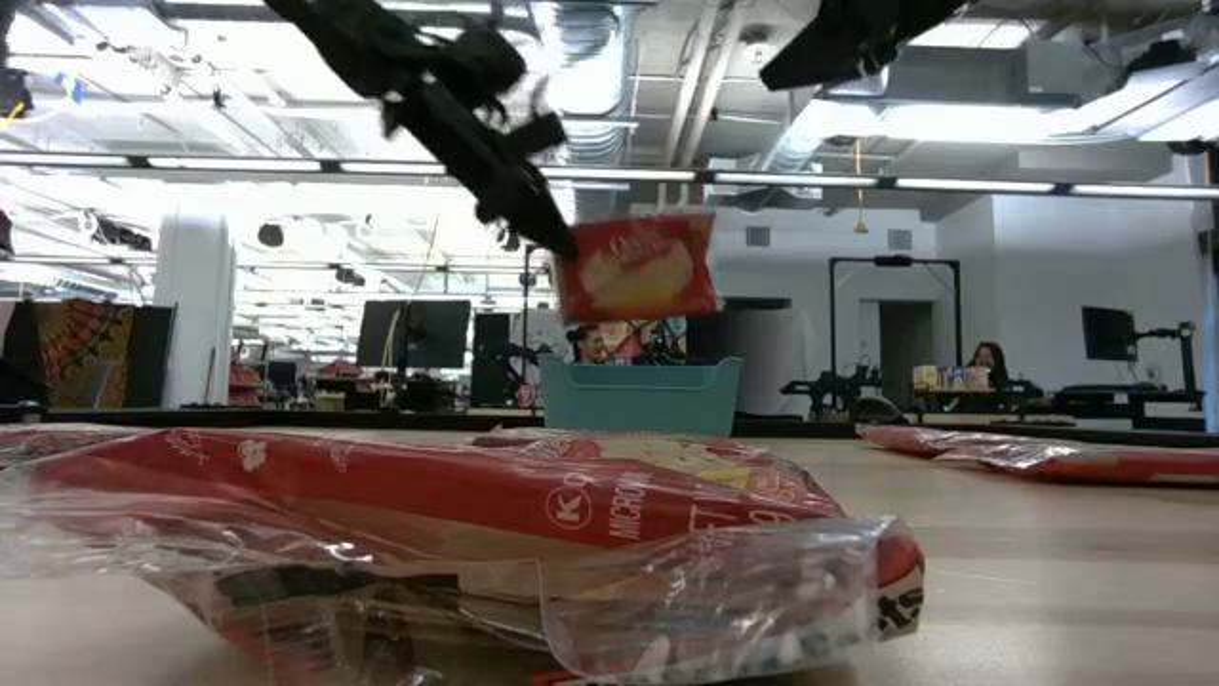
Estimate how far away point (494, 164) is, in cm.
57.8
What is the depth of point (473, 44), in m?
0.608
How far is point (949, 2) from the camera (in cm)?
44.1
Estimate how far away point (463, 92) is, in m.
0.596
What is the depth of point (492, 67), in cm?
59.7
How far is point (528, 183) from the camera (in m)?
0.521
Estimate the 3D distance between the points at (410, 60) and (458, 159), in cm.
9.0
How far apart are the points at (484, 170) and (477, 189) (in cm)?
2.2
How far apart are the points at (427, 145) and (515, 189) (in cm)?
12.1
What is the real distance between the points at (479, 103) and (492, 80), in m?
0.026
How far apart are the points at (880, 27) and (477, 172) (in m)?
0.351
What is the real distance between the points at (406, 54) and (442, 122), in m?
0.061
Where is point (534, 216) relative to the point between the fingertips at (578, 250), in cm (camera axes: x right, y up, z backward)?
-4.1, 3.0, 2.6
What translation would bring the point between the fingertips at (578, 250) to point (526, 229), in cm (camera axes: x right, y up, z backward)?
-4.8, 1.6, 2.9
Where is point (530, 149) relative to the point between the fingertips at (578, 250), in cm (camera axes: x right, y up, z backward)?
-4.2, 8.6, 5.3
